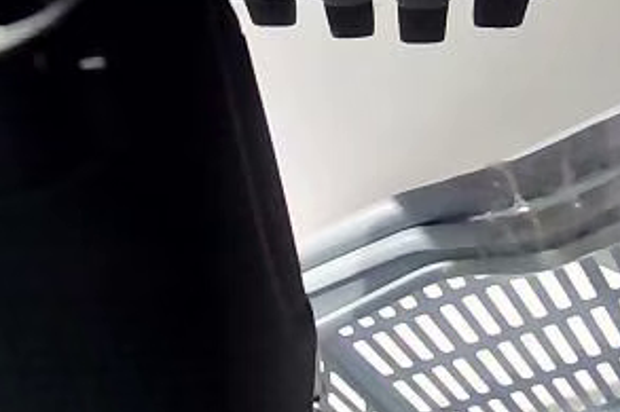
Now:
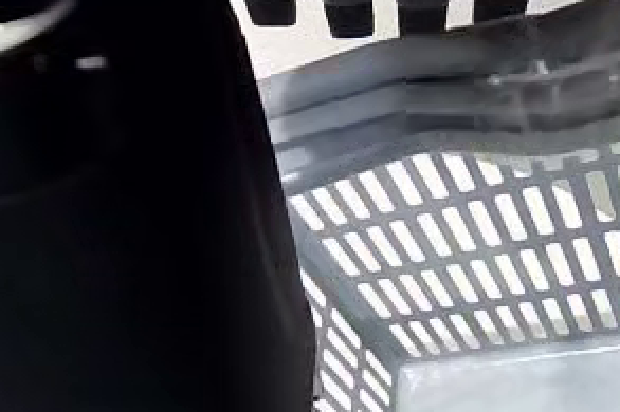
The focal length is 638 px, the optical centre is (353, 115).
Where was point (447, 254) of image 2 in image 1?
[474, 340]
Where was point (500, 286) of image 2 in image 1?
[531, 364]
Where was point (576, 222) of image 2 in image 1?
[591, 293]
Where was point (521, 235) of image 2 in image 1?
[542, 312]
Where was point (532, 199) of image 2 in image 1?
[545, 279]
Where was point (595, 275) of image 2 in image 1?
[619, 341]
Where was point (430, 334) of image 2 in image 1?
out of view
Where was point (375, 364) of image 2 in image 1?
out of view
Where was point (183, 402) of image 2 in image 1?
on the gripper
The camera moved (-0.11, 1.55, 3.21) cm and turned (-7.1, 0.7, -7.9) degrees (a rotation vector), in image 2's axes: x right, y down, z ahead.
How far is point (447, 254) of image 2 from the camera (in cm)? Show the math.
In image 1: (474, 340)
Lens distortion: small
Corrected for the turn = (474, 340) rotated by (7.1, -0.7, 7.9) degrees = (436, 267)
Parallax in y = 267 - 254 = 13 px
Pixels from centre = 267 - 115 = 152 px
Depth = (focal length × move down - pixels from centre × move ahead) / parallax = (638 × 1.55 - 152 × 3.21) / 13 = (988.9 - 487.92) / 13 = 500.98 / 13 = 38.5 cm
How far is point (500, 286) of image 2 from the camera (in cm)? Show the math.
In image 1: (531, 364)
Lens distortion: small
Corrected for the turn = (531, 364) rotated by (7.1, -0.7, 7.9) degrees = (487, 297)
Parallax in x = 487 - 500 = -13 px
Pixels from centre = 487 - 353 = 134 px
Depth = (focal length × move right - pixels from centre × move ahead) / parallax = (638 × (-0.11) - 134 × 3.21) / (-13) = (-70.18 - 430.14) / (-13) = -500.32 / (-13) = 38.5 cm
